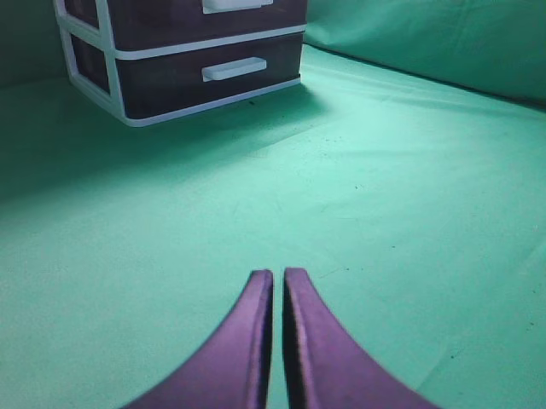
Give your best guess for how wide the drawer at pixel (164, 84) is. Round it. Don't use digits.
=> eight centimetres
